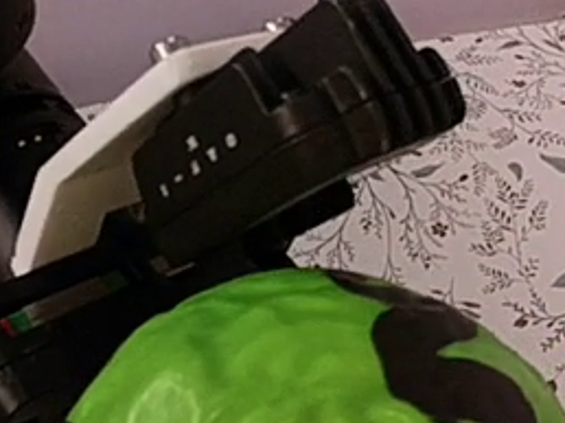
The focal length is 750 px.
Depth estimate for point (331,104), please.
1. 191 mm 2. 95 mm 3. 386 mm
2
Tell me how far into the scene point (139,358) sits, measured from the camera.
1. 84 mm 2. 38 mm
1
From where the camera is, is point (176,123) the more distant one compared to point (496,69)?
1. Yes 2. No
2
